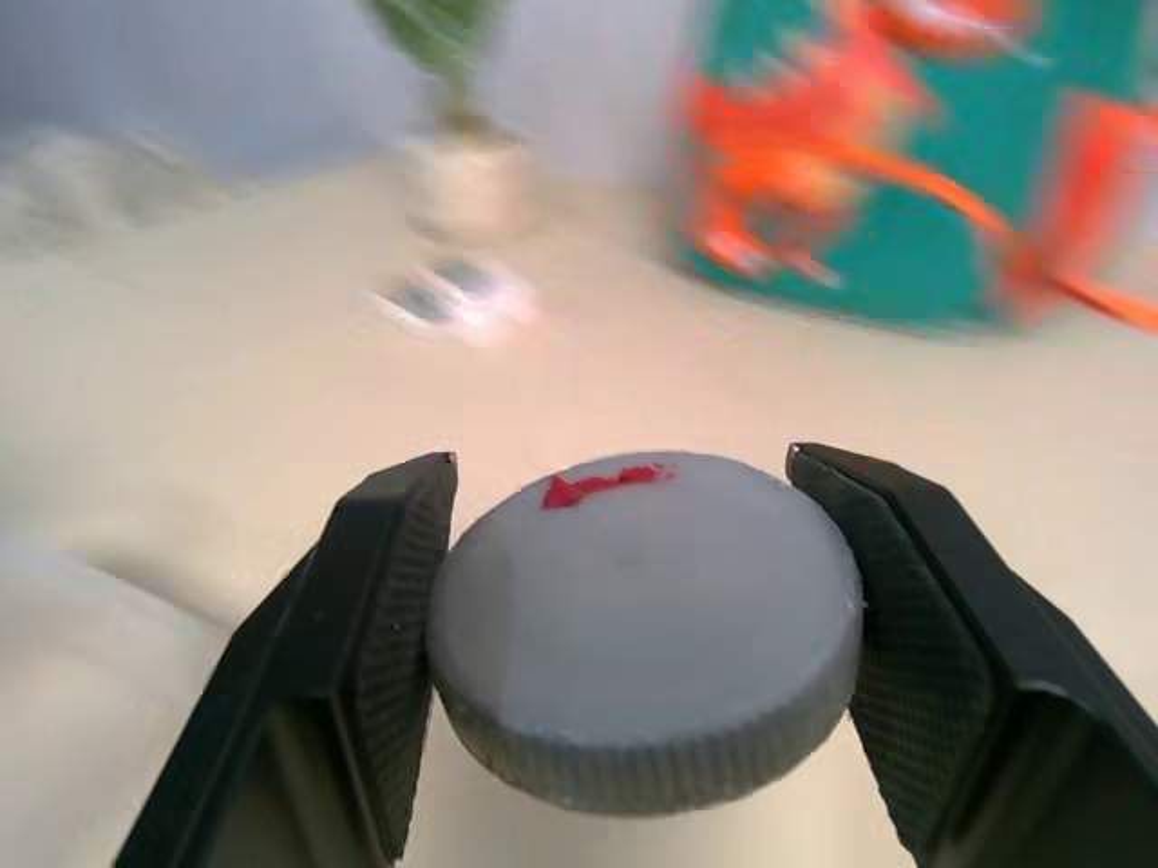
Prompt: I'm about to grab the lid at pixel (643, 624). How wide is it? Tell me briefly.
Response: Maybe 4 centimeters.

